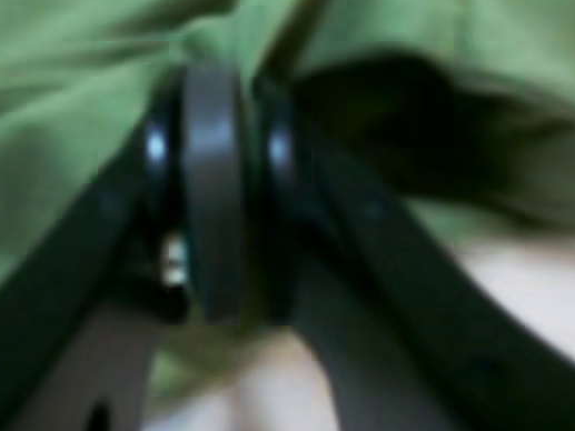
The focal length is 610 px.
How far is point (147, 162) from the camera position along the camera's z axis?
0.091 meters

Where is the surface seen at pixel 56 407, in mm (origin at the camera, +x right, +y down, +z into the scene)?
(-23, 19, 61)

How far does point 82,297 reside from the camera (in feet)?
0.219

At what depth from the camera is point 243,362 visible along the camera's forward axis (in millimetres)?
170

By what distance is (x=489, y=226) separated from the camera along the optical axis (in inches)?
6.64

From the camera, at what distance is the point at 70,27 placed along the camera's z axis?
13.3 cm

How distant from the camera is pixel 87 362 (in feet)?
0.223

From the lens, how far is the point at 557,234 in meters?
0.180

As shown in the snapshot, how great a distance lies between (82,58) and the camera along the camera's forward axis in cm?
13.3

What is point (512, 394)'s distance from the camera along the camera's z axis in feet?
0.186

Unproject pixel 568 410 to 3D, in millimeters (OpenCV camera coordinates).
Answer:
(24, 16, 55)
